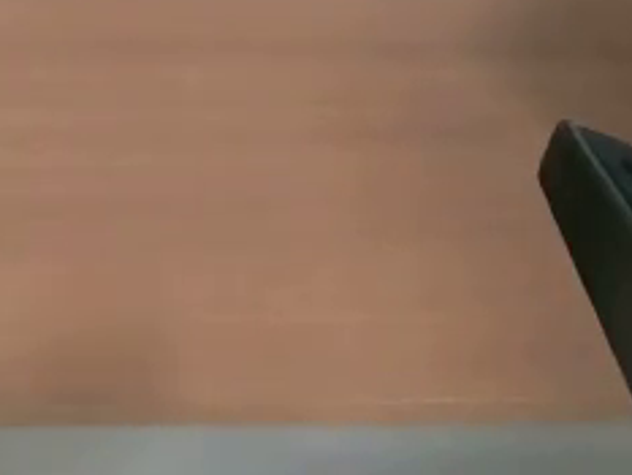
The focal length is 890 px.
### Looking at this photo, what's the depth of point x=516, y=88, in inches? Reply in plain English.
Point x=516, y=88 appears at a camera distance of 22 inches.

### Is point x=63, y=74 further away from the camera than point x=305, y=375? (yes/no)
yes

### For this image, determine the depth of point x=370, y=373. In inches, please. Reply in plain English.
The camera is separated from point x=370, y=373 by 16 inches.

